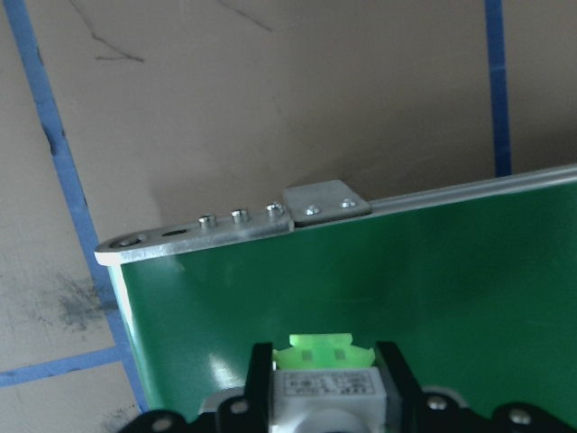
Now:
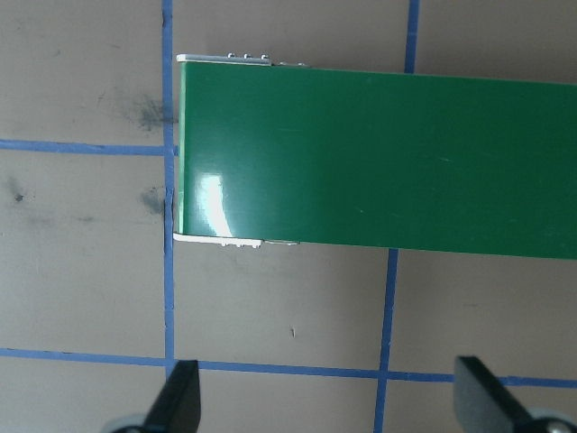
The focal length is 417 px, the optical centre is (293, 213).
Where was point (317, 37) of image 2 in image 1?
[338, 109]
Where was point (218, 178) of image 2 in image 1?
out of view
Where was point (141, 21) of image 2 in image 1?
[9, 153]
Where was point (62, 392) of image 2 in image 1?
out of view
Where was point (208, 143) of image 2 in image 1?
[206, 392]
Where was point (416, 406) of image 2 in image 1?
out of view
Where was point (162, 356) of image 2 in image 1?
out of view
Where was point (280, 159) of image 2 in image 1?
hidden
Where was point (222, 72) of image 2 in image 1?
[198, 265]
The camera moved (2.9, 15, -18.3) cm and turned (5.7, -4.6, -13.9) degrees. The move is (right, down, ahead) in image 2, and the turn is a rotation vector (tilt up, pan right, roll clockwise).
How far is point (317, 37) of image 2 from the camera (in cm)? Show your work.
Same point in image 1: (338, 109)
Lens distortion: small
With the camera's turn undone = (338, 109) rotated by (-5.7, 4.6, 13.9) degrees = (390, 168)
Shift in y = 168 - 37 = 131 px
Pixels from centre = 168 - 213 = -45 px
Depth = (focal length * move down - pixels from centre * move ahead) / shift = (417 * 15 - (-45) * (-18.3)) / 131 = (6255 - 823.5) / 131 = 5431.5 / 131 = 41.5 cm
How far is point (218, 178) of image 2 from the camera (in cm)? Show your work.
Same point in image 1: out of view, so can't triangulate
Depth: about 37.0 cm
